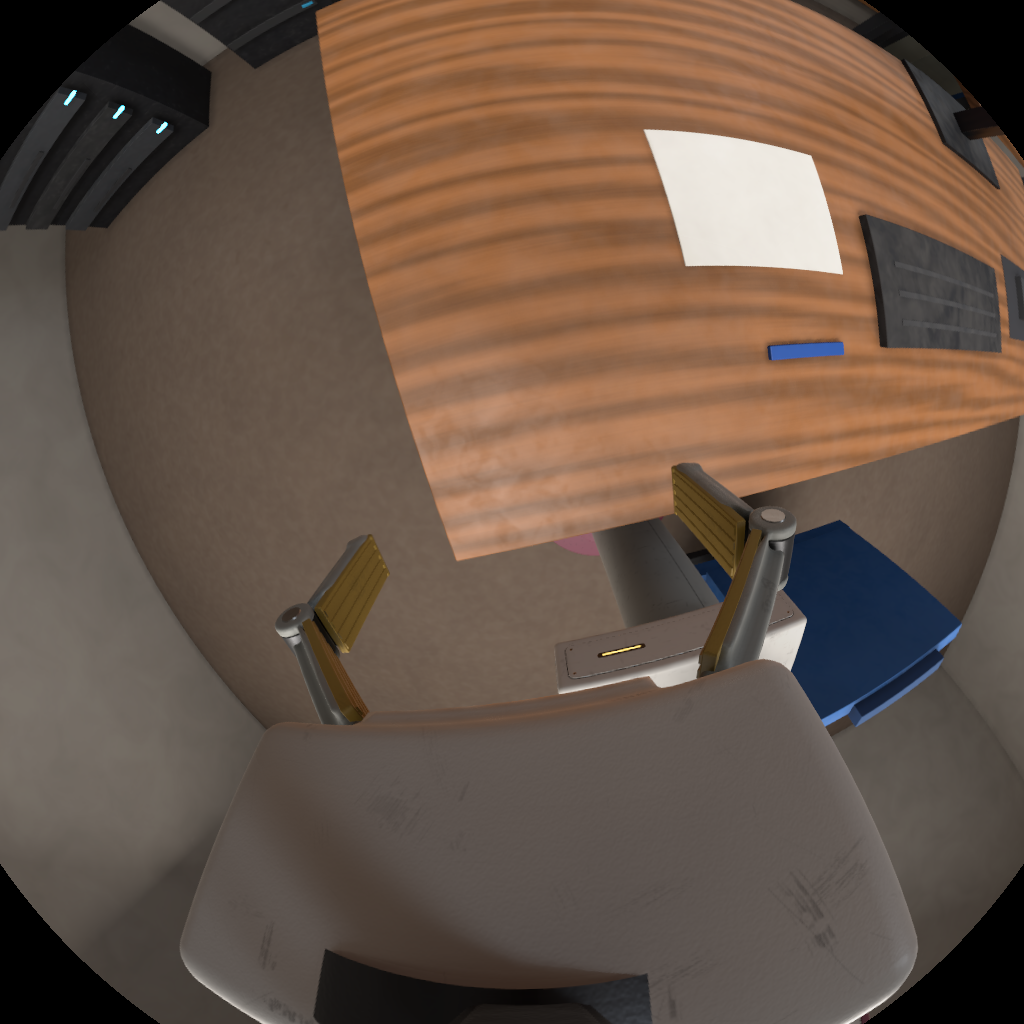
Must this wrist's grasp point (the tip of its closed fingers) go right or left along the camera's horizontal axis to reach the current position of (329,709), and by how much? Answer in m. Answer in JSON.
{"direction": "left", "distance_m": 0.054}

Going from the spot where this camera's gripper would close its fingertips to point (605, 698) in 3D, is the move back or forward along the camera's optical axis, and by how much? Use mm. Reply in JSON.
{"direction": "back", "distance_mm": 119}

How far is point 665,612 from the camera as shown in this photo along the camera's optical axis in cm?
51.7

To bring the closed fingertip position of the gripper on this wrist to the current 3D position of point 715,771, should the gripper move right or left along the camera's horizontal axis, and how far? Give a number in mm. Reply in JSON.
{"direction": "right", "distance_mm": 20}

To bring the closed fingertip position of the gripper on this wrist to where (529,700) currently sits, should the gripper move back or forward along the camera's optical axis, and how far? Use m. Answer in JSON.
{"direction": "back", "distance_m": 0.114}

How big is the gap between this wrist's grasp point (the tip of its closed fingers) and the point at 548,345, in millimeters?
257

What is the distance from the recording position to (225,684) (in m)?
1.796

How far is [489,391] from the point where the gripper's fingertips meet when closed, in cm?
24.6

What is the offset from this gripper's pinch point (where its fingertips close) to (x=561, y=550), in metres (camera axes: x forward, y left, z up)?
(1.134, -0.170, -0.131)

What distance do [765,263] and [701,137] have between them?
6.82 inches

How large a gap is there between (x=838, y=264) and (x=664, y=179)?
266mm

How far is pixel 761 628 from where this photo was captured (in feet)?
0.245

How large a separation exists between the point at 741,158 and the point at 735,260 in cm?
15.1

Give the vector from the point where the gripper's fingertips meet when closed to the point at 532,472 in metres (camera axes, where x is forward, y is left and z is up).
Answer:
(0.243, -0.018, 0.049)

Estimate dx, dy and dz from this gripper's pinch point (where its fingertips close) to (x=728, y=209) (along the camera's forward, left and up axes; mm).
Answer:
(101, -240, 346)

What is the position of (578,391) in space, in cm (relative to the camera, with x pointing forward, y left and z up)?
(37.7, -7.0, 12.7)

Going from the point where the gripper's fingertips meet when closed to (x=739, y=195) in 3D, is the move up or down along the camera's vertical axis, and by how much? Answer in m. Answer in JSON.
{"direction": "up", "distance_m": 0.369}

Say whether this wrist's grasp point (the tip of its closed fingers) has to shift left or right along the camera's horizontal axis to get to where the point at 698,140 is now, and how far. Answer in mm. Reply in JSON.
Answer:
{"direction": "right", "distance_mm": 209}

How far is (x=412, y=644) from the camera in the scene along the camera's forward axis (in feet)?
4.971

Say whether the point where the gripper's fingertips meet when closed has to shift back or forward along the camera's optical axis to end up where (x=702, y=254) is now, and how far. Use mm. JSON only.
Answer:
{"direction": "forward", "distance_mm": 130}
